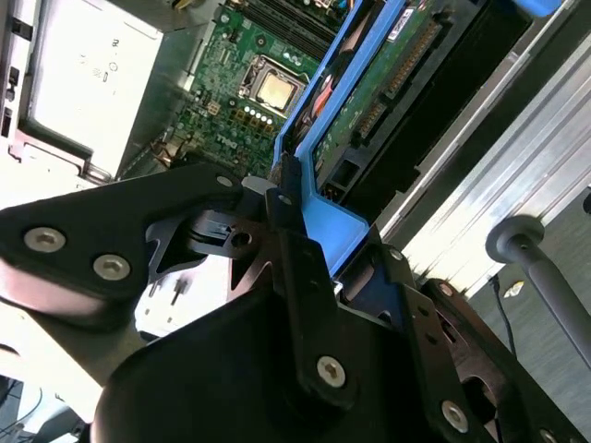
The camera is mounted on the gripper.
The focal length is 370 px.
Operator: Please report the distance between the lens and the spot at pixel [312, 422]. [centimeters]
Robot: 6.1 cm
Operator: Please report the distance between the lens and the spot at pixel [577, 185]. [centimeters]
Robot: 49.0 cm
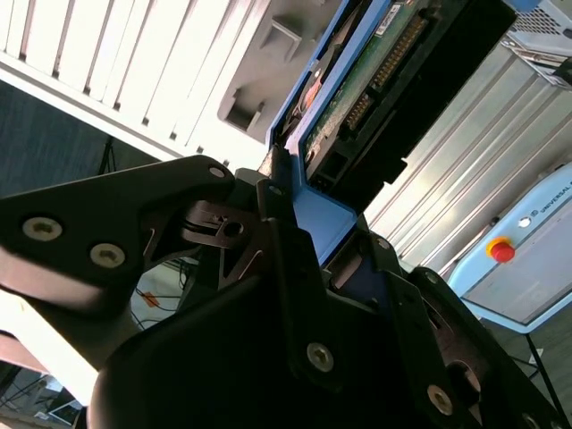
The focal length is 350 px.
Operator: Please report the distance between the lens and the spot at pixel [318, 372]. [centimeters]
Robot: 6.3 cm
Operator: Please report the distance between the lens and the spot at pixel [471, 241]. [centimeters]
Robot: 56.0 cm
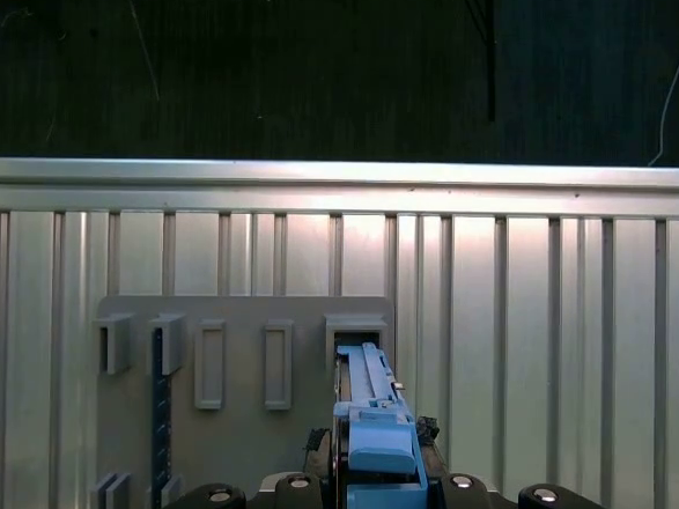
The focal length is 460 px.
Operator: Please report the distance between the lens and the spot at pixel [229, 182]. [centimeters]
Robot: 32.8 cm
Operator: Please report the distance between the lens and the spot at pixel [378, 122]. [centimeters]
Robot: 115.1 cm
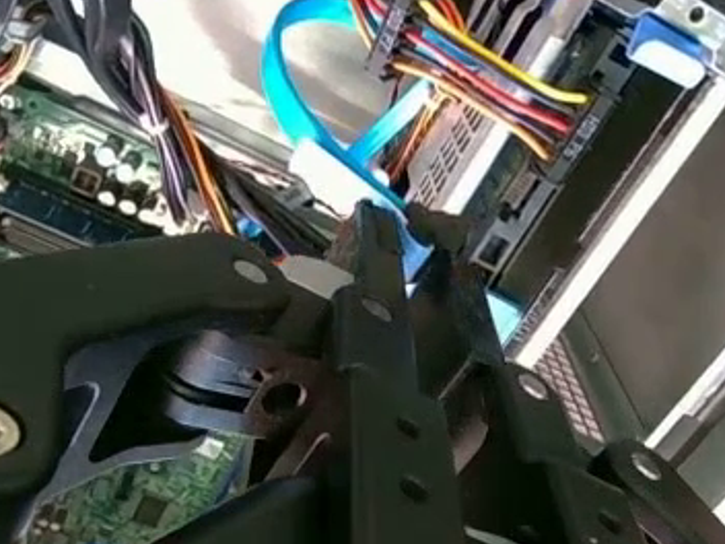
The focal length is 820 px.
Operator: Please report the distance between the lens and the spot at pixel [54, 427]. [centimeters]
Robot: 7.2 cm
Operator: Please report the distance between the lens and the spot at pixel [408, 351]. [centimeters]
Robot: 11.2 cm
